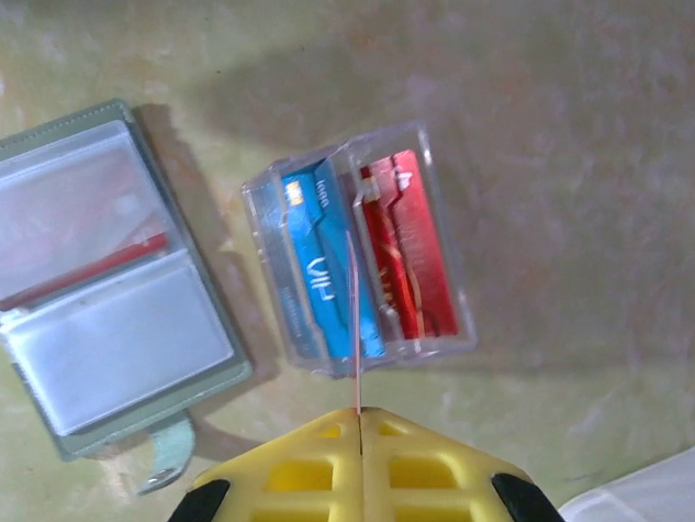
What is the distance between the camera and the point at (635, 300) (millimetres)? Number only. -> 274
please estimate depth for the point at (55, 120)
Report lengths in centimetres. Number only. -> 21.3
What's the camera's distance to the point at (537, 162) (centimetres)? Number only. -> 26.0
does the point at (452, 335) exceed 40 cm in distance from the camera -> Nope.
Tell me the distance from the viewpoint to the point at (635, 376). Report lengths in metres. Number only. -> 0.275
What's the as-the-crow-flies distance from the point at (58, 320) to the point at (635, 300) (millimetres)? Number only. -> 337
